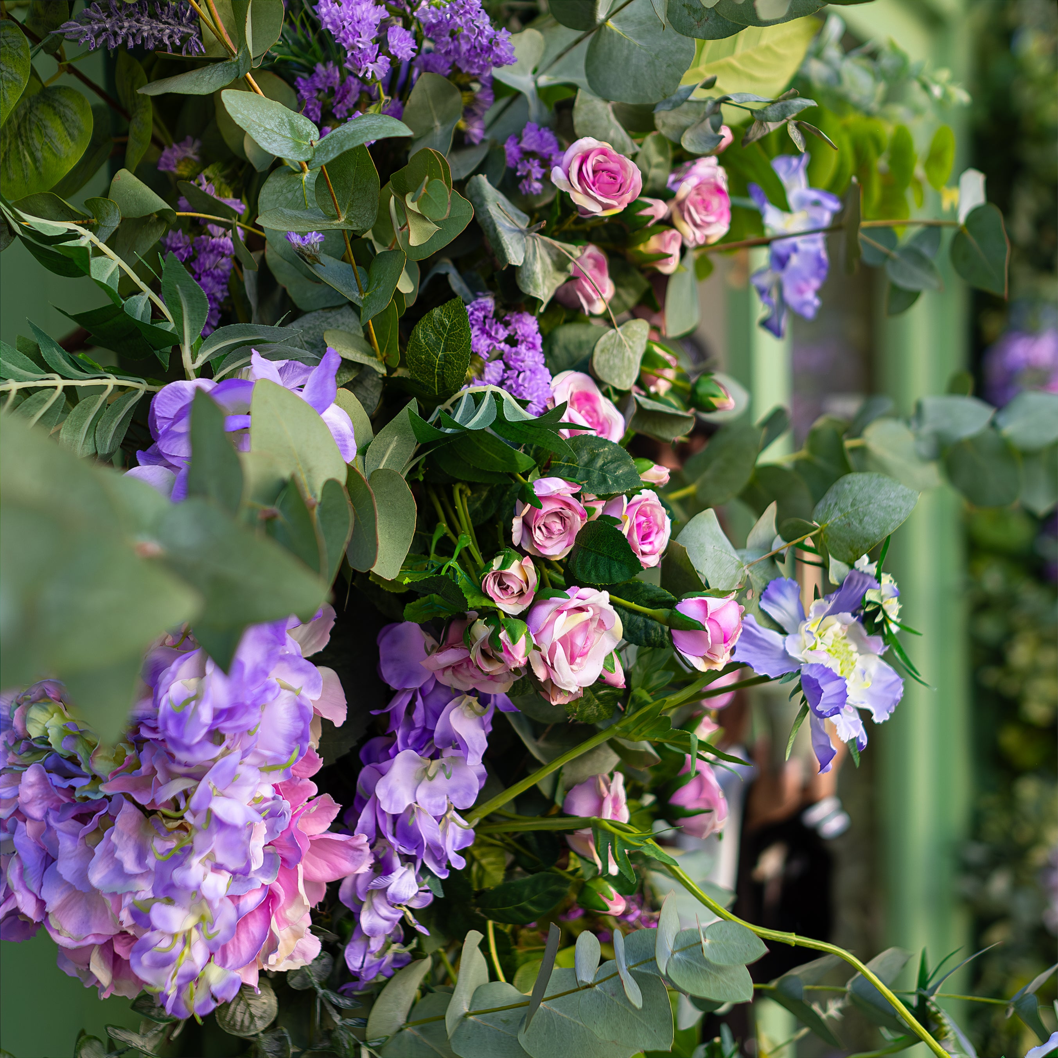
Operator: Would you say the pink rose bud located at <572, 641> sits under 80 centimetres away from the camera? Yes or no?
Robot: Yes.
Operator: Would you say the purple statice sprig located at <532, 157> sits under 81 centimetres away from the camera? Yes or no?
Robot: Yes.
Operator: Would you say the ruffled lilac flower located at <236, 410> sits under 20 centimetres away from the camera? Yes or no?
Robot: No.
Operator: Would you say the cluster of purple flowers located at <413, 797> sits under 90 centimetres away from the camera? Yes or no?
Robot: Yes.
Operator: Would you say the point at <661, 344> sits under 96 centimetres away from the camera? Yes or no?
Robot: Yes.
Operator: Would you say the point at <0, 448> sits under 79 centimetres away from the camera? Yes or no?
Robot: Yes.
